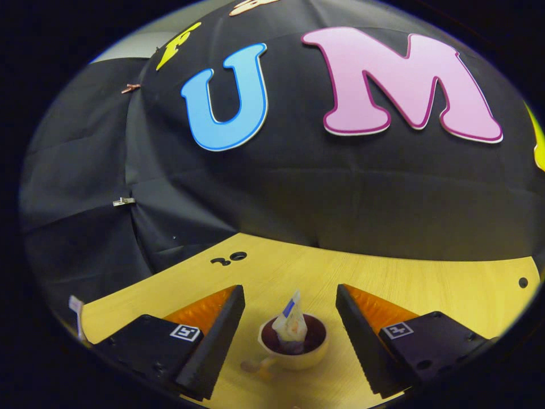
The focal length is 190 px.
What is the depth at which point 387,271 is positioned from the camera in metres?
0.327

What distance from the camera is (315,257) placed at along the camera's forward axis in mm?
453

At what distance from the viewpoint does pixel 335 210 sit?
388 mm

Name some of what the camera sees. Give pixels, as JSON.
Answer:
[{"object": "bench", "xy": [434, 289]}, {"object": "toothpaste", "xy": [291, 326]}]

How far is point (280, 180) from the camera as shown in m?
0.424

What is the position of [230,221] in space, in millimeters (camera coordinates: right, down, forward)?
(-148, 65, 626)

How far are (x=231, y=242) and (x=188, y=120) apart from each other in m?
0.486

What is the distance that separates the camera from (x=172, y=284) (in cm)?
39.2

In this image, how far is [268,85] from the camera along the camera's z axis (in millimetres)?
312

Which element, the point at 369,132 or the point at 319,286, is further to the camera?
the point at 319,286

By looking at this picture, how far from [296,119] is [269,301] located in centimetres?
41.9

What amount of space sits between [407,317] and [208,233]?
69.6cm

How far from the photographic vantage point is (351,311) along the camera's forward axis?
94mm

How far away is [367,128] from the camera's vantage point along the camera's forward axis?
25.9 cm

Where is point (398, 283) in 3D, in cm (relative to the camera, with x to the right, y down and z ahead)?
(25.8, 18.5, 28.0)

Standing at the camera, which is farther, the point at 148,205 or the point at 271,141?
the point at 148,205

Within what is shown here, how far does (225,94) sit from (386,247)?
58.0 cm

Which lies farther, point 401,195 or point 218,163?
point 218,163
